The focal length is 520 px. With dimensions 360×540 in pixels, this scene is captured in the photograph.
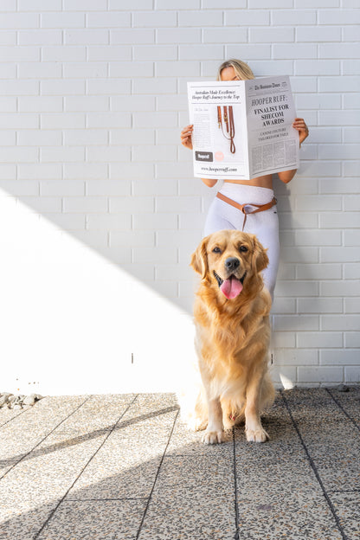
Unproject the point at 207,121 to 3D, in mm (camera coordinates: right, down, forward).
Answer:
(156, -847, 2943)

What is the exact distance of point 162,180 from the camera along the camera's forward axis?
352 centimetres

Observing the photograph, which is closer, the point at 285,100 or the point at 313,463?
the point at 313,463

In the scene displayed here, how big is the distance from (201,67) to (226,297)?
1.85 meters

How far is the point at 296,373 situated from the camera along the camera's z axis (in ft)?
11.5

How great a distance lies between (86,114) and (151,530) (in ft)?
9.07

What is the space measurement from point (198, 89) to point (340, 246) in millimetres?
1436

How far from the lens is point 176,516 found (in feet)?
5.32

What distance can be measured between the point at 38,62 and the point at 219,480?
2944 millimetres

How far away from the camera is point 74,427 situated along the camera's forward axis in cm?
273

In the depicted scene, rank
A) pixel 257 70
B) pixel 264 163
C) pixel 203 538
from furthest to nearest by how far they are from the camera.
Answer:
pixel 257 70
pixel 264 163
pixel 203 538

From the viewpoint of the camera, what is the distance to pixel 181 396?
9.18ft

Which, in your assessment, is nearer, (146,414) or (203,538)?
(203,538)

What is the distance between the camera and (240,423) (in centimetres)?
270

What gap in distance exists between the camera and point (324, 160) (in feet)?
11.5

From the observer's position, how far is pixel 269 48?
347cm

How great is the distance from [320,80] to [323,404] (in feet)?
6.97

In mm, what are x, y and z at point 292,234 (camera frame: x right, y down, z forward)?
(767, -238, 3500)

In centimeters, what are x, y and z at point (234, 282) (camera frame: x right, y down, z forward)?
(25, 6, 238)

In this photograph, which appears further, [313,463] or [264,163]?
[264,163]

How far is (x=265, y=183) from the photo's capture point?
3.28 meters

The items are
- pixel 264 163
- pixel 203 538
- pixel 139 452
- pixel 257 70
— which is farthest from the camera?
pixel 257 70

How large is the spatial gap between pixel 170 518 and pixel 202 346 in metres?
1.01
